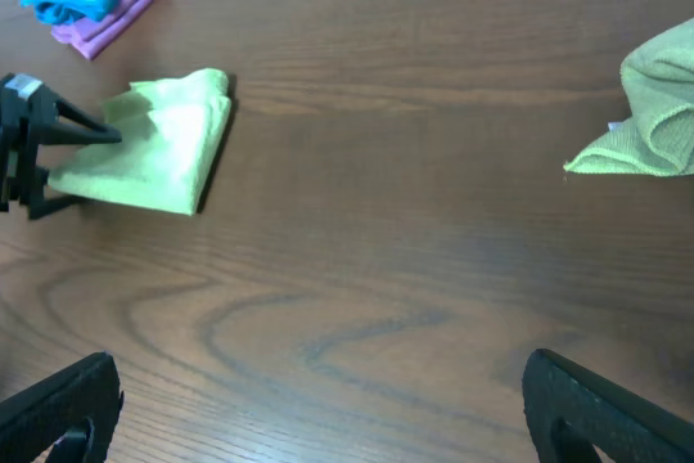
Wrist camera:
Compute the distance from the fingertips to the cloth located at (145, 172).
(A) 1.57 m (B) 0.76 m (C) 0.37 m (D) 3.25 m
(C)
